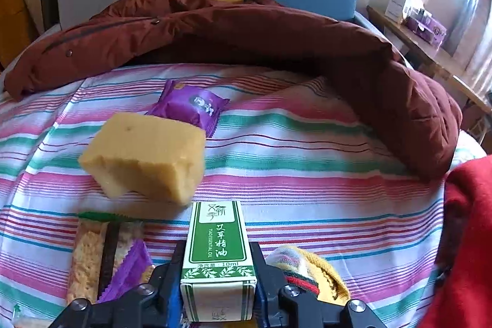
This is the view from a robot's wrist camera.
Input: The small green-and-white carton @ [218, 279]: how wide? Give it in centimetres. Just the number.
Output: 2.9
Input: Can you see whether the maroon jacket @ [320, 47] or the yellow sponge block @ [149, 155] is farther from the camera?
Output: maroon jacket
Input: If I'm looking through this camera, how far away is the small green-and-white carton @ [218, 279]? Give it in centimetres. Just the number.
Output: 8.3
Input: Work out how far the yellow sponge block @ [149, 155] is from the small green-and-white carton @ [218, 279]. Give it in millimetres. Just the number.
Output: 78
